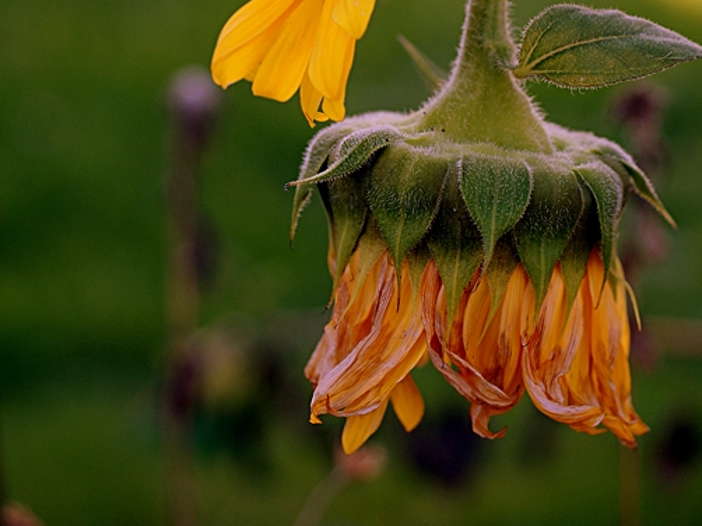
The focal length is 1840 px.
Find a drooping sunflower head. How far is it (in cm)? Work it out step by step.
Pixel: (473, 276)
Edge pixels: (297, 203), (629, 337)
Apparent size = √((629 − 297)² + (337 − 203)²) = 358 px
Physical size ≈ 9.1 cm
Distance from the camera = focal length × physical size / apparent size = 1840 × 9.1 / 358 = 46.8 cm
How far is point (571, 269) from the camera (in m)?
0.47
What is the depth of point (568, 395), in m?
0.47
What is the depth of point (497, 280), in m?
0.47
